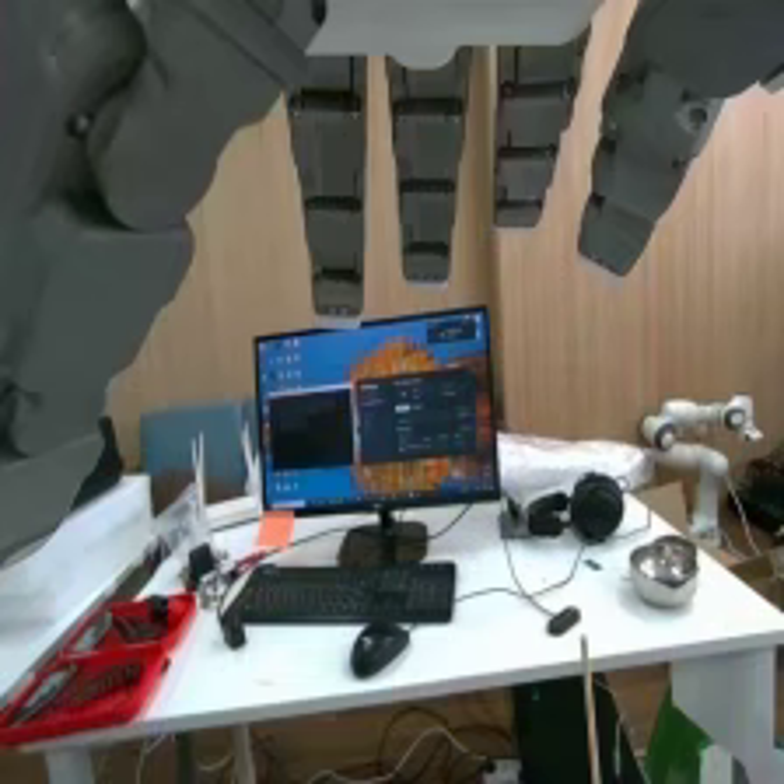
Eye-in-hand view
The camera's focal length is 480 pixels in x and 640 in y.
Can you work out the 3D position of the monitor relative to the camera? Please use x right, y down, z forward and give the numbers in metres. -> (-0.031, 0.048, 1.087)
